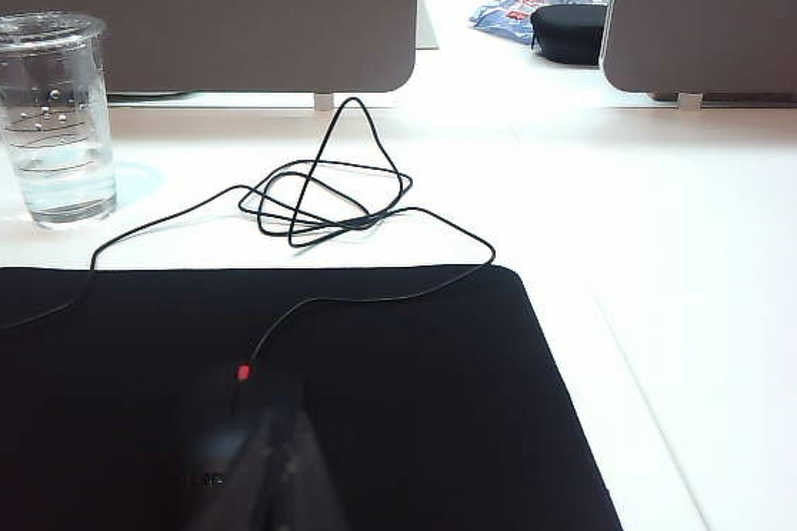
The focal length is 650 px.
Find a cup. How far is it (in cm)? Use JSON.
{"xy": [36, 60], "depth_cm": 43.2}
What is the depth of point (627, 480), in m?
0.284
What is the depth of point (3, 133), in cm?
46.7
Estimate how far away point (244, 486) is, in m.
0.080
